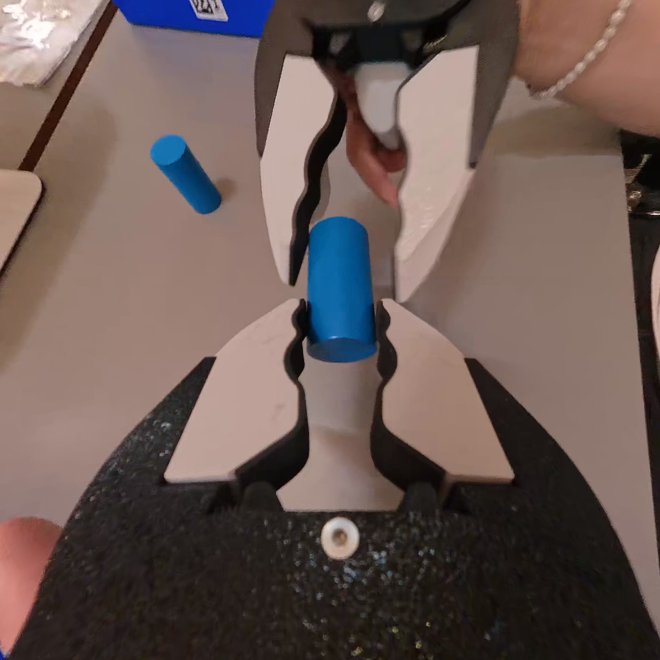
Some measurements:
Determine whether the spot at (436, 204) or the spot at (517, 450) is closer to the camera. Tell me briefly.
Closer: the spot at (517, 450)
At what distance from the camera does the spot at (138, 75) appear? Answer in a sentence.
The camera is 36.9 centimetres from the spot at (138, 75).
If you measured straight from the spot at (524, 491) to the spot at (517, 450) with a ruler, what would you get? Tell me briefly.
About 0.9 centimetres.
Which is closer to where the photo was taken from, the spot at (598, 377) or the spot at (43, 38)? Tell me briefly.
The spot at (598, 377), it seems.
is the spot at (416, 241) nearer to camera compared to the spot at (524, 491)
no
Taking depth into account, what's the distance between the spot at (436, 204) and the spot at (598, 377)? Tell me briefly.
Around 19.3 centimetres, point to point.
